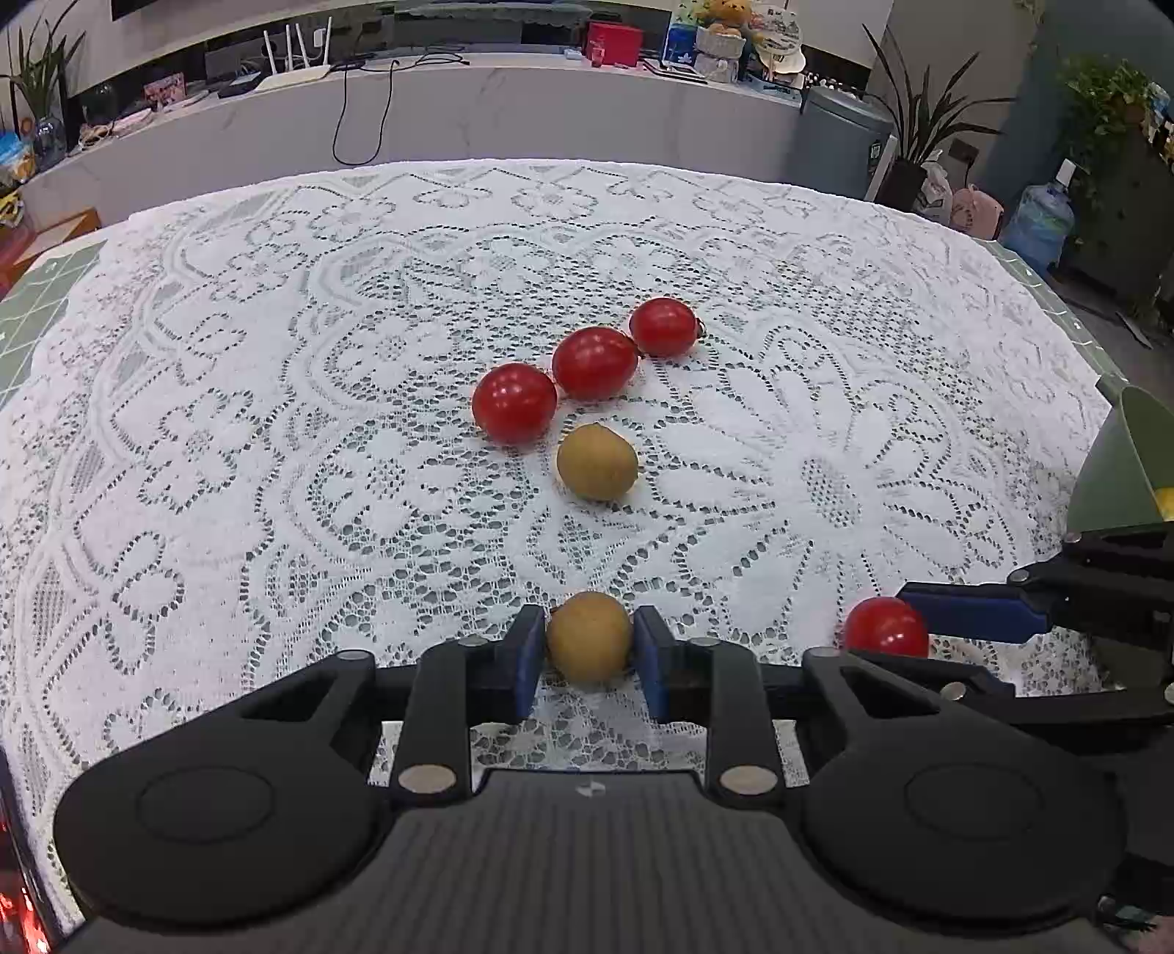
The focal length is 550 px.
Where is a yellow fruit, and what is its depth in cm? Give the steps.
Location: (588, 630)
Endpoints: (589, 591), (589, 683)
Apparent size = 683 - 591 = 92 px
Physical size ≈ 2.6 cm
Depth = focal length · physical size / apparent size = 550 · 2.6 / 92 = 15.5 cm
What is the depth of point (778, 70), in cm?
122.5
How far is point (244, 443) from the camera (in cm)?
19.5
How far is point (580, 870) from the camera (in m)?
0.046
